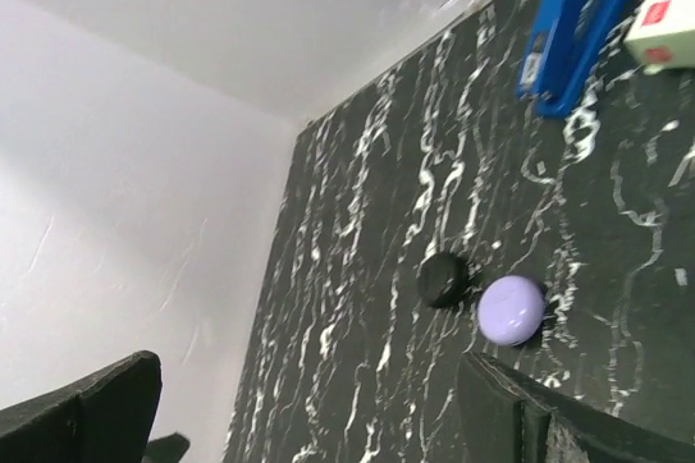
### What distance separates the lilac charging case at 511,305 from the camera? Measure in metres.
around 0.341 metres

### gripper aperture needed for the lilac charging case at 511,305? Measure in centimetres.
around 4.7 centimetres

